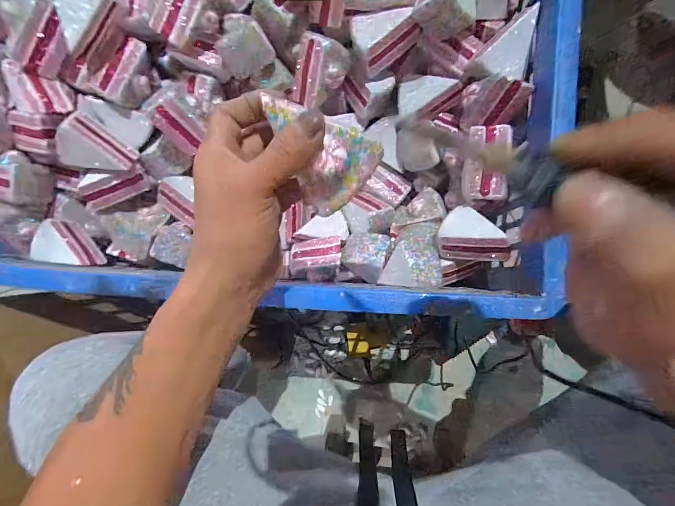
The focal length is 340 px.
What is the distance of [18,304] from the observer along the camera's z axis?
0.500m

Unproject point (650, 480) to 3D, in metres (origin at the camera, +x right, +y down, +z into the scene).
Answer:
(0.258, 0.187, 0.281)

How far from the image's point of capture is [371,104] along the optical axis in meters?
0.499

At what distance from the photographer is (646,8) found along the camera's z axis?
2.357 ft

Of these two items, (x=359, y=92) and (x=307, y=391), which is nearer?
(x=359, y=92)

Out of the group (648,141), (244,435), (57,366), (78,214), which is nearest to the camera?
(648,141)

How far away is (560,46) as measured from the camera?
37.0 centimetres

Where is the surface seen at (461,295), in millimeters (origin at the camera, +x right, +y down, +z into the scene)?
(129, 45, 358)

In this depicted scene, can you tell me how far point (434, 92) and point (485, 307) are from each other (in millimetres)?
304

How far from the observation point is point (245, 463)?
32.5 centimetres

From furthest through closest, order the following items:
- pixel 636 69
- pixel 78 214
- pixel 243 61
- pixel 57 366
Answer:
1. pixel 636 69
2. pixel 78 214
3. pixel 243 61
4. pixel 57 366

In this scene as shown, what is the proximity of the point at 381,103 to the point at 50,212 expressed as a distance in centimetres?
51.6

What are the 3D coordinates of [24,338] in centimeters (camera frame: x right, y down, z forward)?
(-45.9, 12.6, 49.9)

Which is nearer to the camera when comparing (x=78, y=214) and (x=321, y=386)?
(x=78, y=214)

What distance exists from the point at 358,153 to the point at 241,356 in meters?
0.432

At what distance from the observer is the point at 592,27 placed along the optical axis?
82.2cm

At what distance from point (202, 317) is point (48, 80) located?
469 mm

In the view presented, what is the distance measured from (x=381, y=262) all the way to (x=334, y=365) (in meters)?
0.385

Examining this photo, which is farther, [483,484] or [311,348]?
[311,348]

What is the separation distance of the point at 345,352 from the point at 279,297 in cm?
44.4

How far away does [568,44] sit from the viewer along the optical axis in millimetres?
368

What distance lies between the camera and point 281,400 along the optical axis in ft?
2.515

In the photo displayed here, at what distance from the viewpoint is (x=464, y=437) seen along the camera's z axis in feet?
2.381
